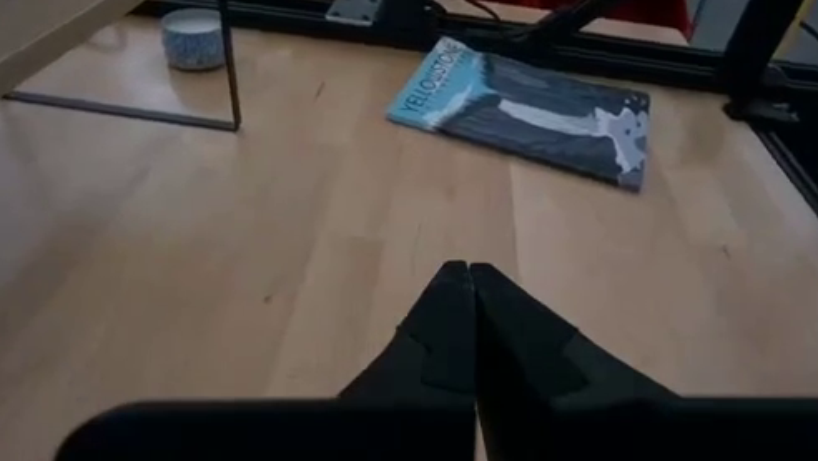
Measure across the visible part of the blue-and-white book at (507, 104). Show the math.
Real size ~ 21.5 cm
Endpoints: (413, 77), (645, 144)
Apparent size = sqrt((645 - 413)**2 + (144 - 77)**2) = 241 px
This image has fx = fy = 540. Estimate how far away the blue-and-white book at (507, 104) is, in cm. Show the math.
Distance from the camera = focal length * real size / apparent size = 540 * 21.5 / 241 = 48.2 cm
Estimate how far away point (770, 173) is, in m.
0.463
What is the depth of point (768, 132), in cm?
52.4
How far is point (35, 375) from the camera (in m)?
0.254
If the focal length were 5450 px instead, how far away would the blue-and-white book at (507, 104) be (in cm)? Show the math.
Distance from the camera = focal length * real size / apparent size = 5450 * 21.5 / 241 = 486.2 cm
